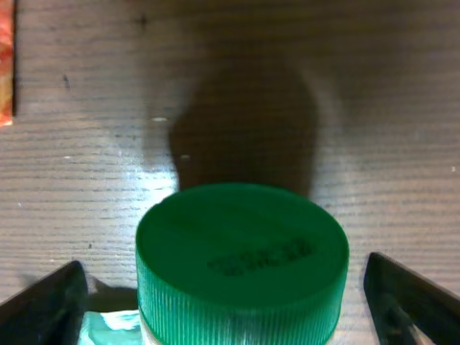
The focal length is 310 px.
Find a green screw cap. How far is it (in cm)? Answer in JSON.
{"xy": [242, 247], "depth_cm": 8.9}
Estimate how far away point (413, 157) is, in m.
0.122
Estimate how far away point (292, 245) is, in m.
0.090
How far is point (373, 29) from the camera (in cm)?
10.5
